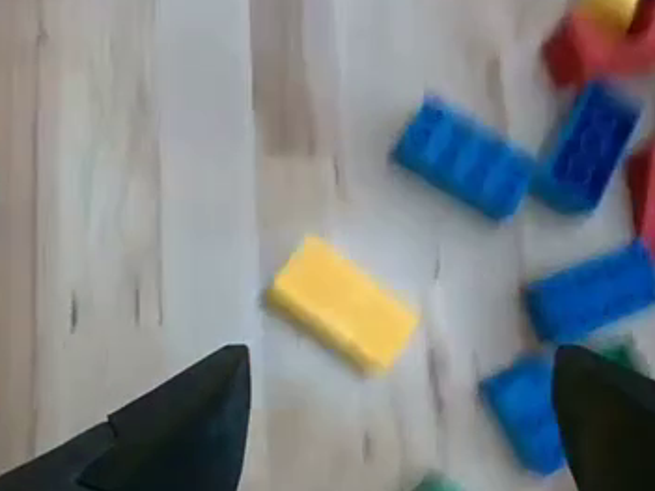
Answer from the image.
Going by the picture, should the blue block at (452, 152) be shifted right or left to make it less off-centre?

left

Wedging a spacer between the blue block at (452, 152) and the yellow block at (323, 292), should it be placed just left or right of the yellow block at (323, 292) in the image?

right

